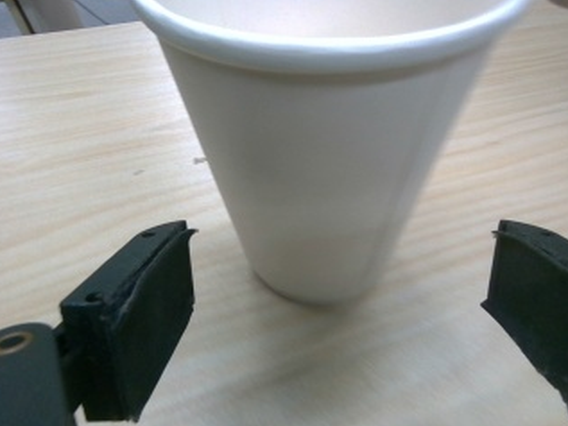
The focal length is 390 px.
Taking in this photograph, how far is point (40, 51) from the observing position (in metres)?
0.306

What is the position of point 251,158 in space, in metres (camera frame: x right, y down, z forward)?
(-0.007, -0.012, 0.089)

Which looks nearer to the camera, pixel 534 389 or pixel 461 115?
pixel 534 389

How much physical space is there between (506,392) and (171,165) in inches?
7.01

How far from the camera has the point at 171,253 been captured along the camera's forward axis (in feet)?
0.283

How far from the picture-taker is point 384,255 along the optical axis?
13.6 centimetres

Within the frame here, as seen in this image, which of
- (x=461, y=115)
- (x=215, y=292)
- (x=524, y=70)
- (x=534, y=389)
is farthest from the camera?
(x=524, y=70)

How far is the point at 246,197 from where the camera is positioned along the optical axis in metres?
0.106

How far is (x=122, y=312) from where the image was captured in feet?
0.222

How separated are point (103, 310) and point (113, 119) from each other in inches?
7.98

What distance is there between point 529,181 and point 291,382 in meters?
0.152

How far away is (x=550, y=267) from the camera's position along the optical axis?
0.072 meters

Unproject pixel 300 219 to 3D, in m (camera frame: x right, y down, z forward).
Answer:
(0.004, 0.002, 0.104)

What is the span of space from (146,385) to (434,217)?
14.1cm

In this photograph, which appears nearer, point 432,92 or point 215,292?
point 432,92

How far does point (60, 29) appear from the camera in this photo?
140.1cm

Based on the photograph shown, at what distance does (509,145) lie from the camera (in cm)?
20.6
